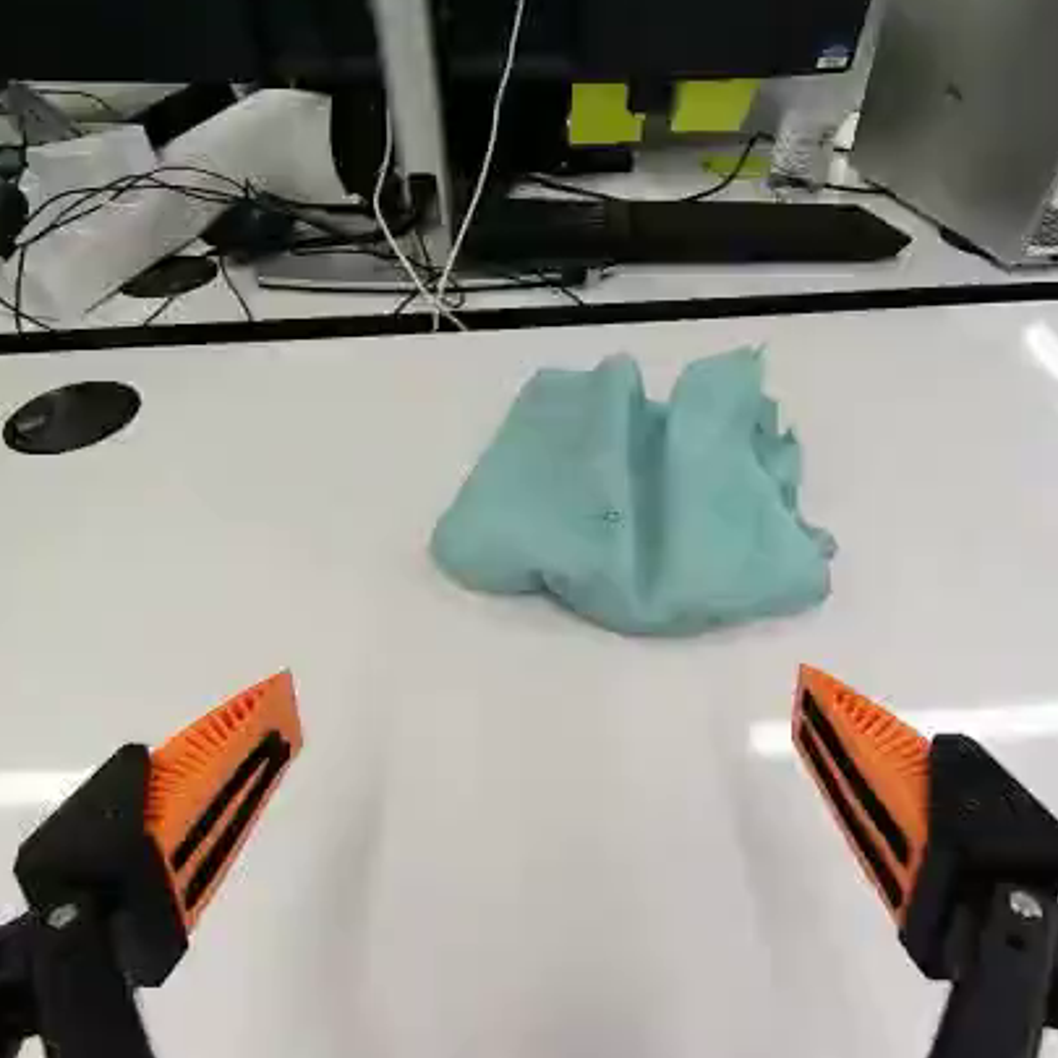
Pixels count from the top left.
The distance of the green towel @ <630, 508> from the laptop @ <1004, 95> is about 58.9 cm.
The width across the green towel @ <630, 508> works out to 21.1 cm.
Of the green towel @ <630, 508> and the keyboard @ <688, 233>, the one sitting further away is the keyboard.
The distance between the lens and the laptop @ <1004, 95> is 56.2 cm.
